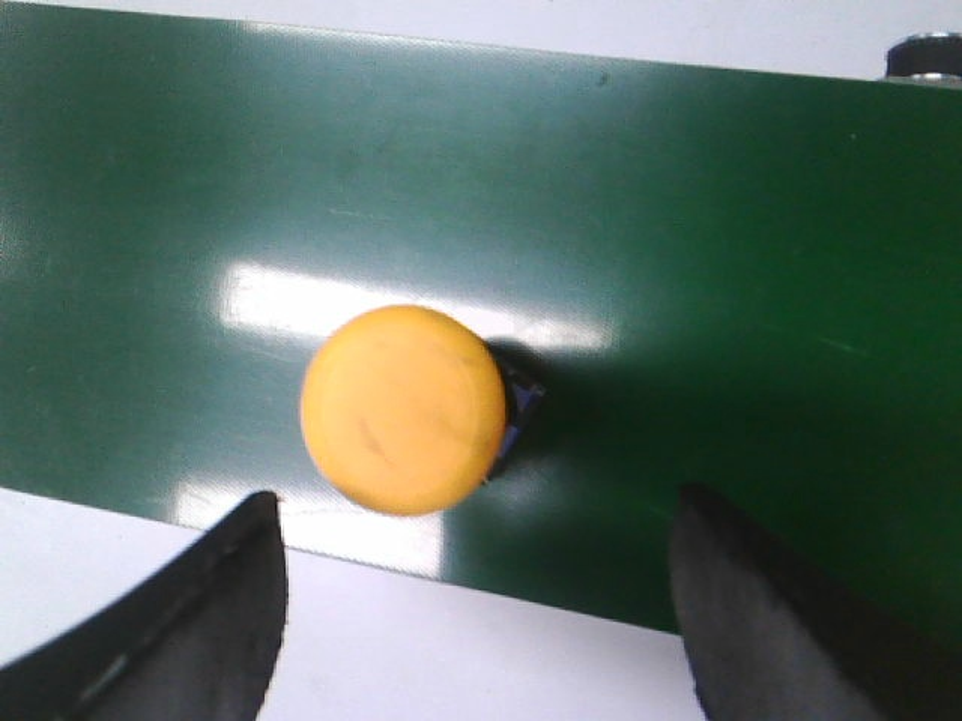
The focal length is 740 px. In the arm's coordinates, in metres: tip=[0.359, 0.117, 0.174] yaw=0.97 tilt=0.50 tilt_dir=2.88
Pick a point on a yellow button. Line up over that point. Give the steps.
Yellow button: at (402, 397)
Spot straight below the gripper: (550, 494)
Offset right in the image ≈ -0.016 m
Offset up in the image ≈ 0.024 m
Image right, in the arm's axes = (cos(yaw), sin(yaw)) = (cos(0.97), sin(0.97)) = (0.565, 0.825)
Image up, in the arm's axes = (-sin(yaw), cos(yaw)) = (-0.825, 0.565)
Move = offset right × image right + offset up × image up = -0.016 × (0.565, 0.825) + 0.024 × (-0.825, 0.565) = (-0.029, 0.000) m
Goal = tip + move = (0.359, 0.117) + (-0.029, 0.000) = (0.330, 0.117) m
Length of the move = √((-0.029)² + 0.000²) = 0.029 m
Lined up before the move (within 0.02 m)? 0.029 ≥ 0.02, so no
